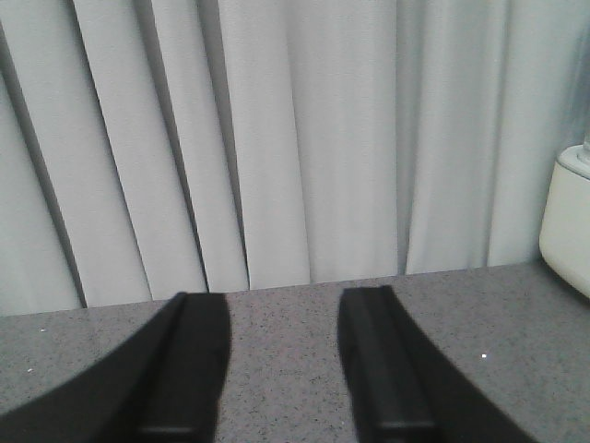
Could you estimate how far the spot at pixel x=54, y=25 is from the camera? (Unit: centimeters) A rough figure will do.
51 cm

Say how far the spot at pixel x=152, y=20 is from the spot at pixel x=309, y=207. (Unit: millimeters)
313 mm

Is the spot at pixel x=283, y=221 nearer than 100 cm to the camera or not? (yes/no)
Yes

